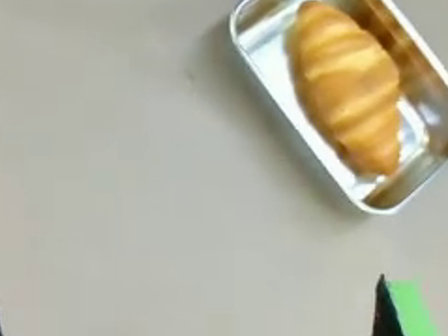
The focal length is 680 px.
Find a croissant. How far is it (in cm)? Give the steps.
Location: (347, 79)
Endpoints: (296, 20), (400, 149)
Span in the image = √((400 − 296)² + (149 − 20)²) = 166 px
True span ≈ 12.8 cm
Depth = focal length × true span ÷ span in the image = 680 × 12.8 ÷ 166 = 52.4 cm
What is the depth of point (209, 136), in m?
0.50
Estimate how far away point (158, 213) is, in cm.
48.3
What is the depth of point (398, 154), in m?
0.51
